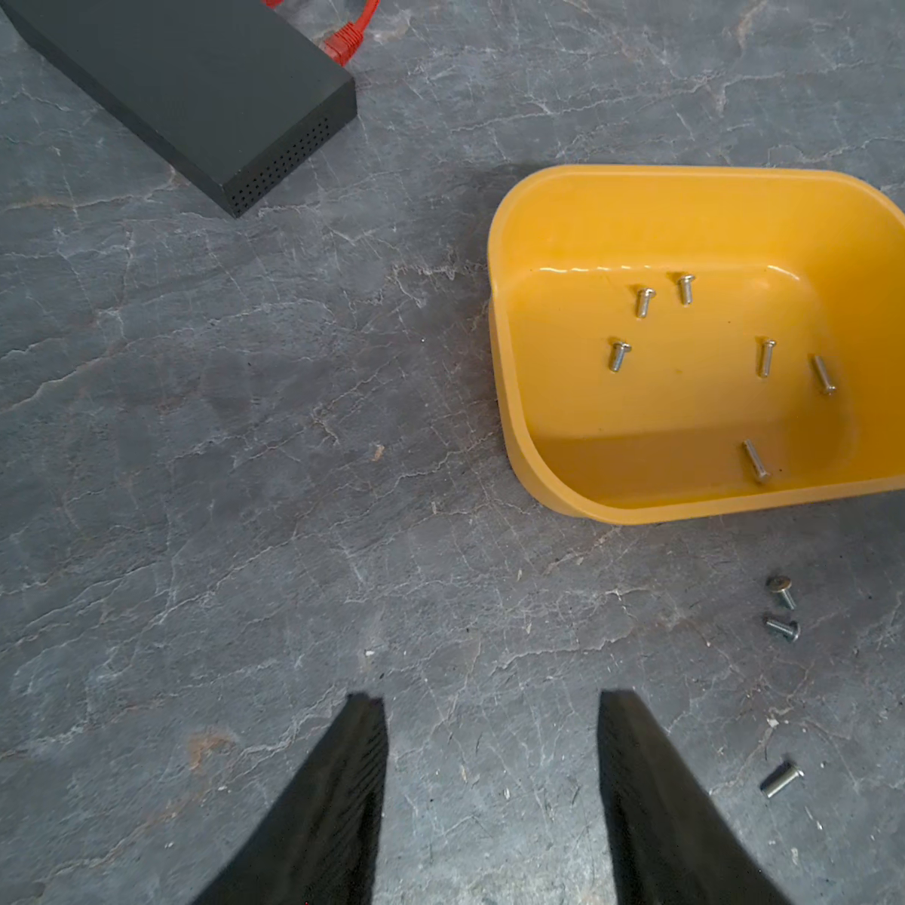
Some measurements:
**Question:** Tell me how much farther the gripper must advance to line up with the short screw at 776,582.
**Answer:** About 15.1 centimetres

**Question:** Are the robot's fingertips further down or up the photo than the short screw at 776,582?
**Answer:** Down

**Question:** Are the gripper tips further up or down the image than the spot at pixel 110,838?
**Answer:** Up

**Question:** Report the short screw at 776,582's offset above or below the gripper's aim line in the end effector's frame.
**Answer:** 10.1 centimetres down

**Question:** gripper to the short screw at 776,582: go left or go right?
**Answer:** Right

